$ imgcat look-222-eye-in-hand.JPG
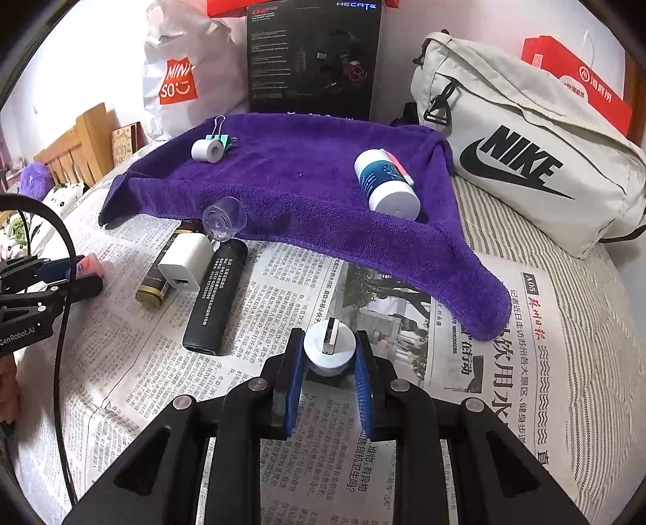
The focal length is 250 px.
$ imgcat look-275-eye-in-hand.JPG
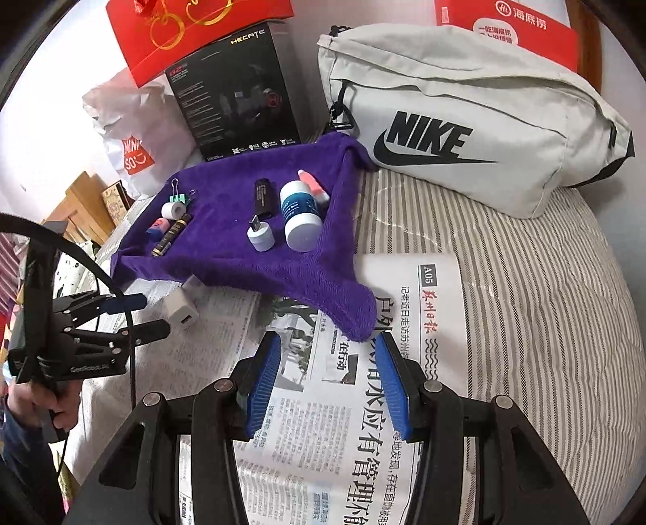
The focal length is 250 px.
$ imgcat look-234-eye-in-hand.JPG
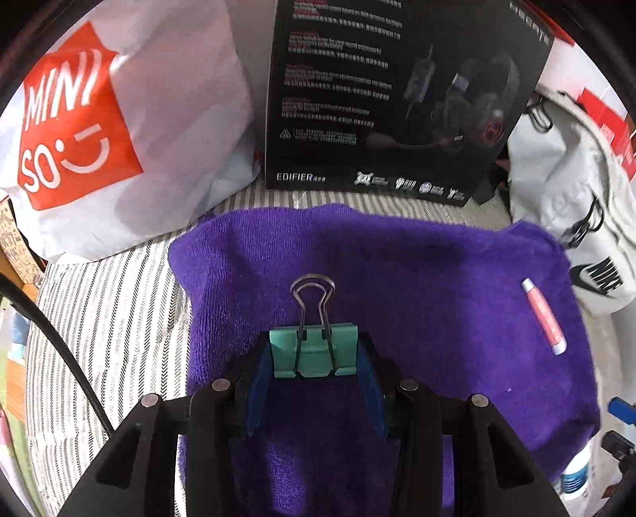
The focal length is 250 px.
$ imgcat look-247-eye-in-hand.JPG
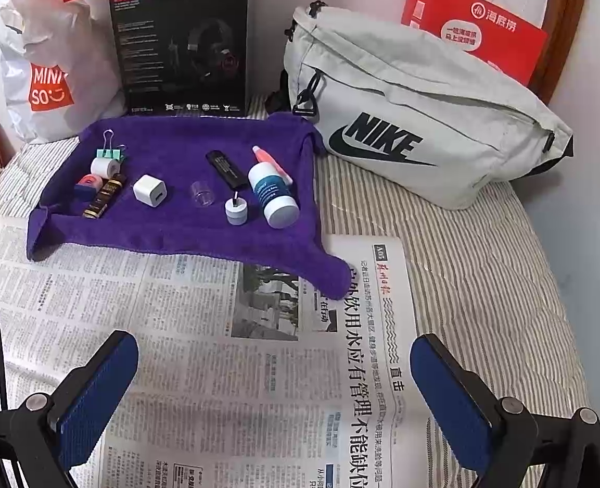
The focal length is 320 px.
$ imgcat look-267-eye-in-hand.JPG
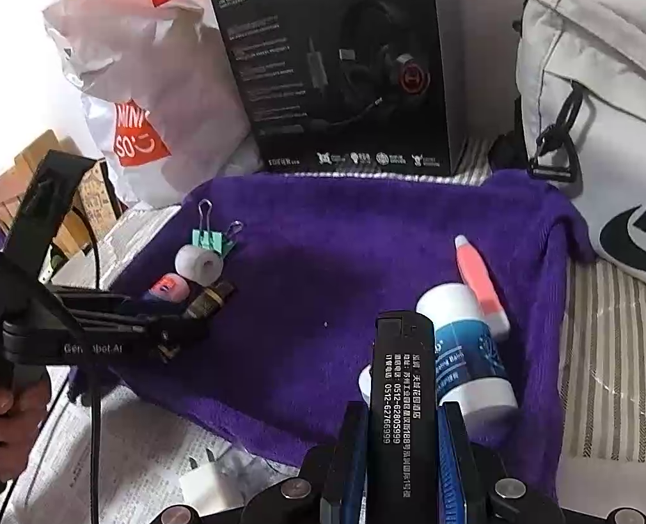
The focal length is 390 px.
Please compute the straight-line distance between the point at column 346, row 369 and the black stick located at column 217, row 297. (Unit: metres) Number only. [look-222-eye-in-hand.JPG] 0.080
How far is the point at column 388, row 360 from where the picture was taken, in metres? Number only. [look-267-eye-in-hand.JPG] 0.124
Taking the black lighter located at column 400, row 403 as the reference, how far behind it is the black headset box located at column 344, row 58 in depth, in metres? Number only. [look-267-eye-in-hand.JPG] 0.195
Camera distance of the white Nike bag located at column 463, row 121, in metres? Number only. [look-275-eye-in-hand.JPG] 0.175
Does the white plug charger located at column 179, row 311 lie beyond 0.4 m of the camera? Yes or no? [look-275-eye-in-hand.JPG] No.
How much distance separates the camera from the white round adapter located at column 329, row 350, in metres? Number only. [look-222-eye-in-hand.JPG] 0.099
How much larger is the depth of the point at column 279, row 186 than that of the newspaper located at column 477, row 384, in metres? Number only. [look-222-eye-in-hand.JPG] 0.106
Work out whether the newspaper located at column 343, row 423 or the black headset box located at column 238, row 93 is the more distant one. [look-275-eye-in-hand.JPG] black headset box
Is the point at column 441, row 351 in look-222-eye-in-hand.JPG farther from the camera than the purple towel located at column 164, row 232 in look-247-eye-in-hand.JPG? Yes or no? No.
